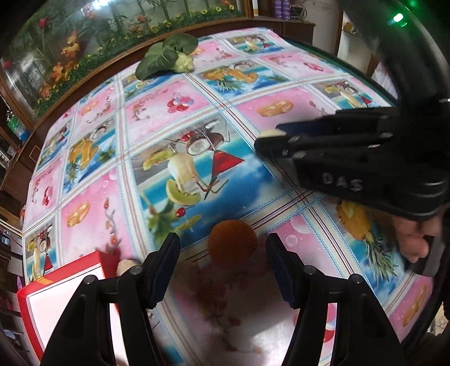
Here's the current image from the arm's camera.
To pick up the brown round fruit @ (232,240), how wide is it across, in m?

0.032

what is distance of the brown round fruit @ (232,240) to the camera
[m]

0.105

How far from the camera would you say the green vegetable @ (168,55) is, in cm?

24.4

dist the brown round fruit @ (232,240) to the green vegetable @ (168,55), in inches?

13.4

